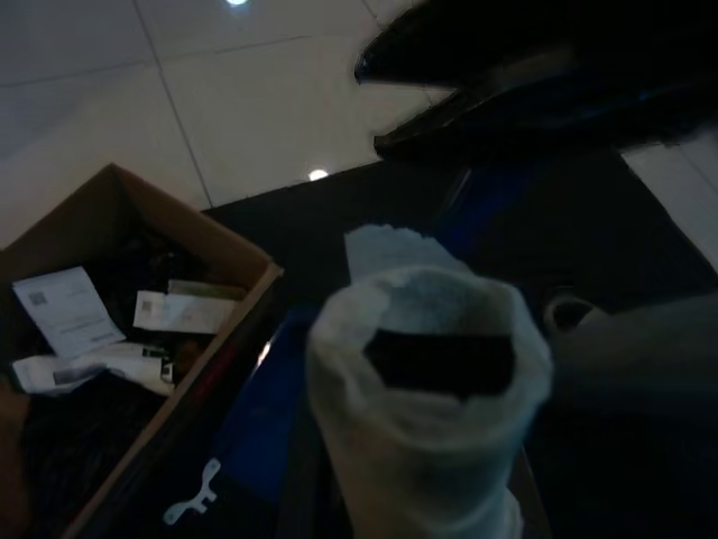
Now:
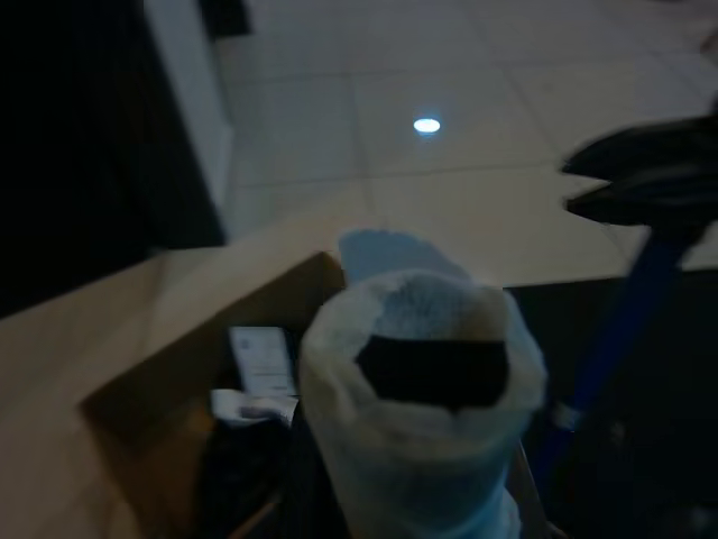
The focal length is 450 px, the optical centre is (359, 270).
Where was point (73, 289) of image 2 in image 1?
out of view
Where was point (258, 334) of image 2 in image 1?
[54, 281]
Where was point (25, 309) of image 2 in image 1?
out of view
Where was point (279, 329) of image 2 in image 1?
[82, 269]
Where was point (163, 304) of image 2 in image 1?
out of view
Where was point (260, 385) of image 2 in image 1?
[74, 342]
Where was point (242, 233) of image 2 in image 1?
[3, 152]
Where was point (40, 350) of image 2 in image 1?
out of view
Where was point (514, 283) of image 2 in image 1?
[349, 166]
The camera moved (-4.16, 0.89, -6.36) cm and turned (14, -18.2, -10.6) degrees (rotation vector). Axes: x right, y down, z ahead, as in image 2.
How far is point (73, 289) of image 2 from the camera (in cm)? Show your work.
In image 1: out of view, so can't triangulate
Depth ≈ 89.0 cm
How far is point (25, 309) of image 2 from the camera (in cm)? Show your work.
In image 1: out of view, so can't triangulate
Depth ≈ 86.5 cm
